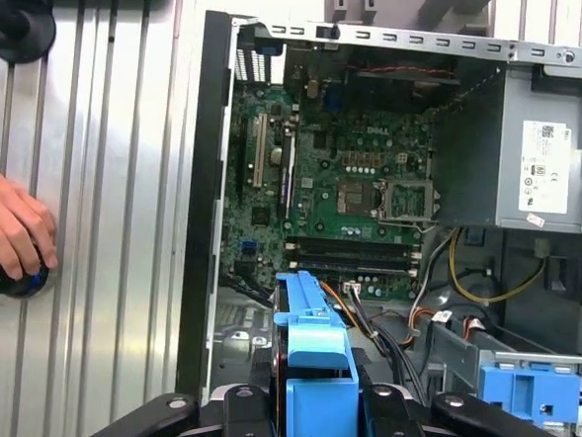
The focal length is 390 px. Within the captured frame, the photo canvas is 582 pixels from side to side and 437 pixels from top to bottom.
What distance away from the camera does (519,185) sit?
33.9 centimetres

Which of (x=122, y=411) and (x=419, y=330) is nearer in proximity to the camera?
(x=419, y=330)

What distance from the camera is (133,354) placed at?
0.478 metres

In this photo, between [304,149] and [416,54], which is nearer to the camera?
[416,54]

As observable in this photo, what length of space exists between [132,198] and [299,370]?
418 millimetres

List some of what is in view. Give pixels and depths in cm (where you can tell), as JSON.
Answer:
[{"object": "bare blue plastic bracket", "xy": [526, 391], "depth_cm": 32.9}, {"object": "disk", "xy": [313, 345], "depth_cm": 12.1}, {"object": "blue ring", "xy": [12, 276]}]

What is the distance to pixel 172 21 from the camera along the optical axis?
1.584 feet

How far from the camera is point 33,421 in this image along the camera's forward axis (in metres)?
0.470

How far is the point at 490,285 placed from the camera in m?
0.490

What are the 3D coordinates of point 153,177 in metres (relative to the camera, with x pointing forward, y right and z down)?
(0.480, -0.170, -0.051)

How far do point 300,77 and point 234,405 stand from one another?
1.258 ft

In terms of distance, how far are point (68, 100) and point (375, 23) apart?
39.4cm

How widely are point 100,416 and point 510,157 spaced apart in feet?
1.755

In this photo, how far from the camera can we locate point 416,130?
478 millimetres

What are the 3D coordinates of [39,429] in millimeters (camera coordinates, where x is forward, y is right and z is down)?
(471, -310, 259)

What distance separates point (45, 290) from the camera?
472 millimetres

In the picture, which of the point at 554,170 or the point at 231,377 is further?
the point at 231,377

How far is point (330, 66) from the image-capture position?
370 millimetres
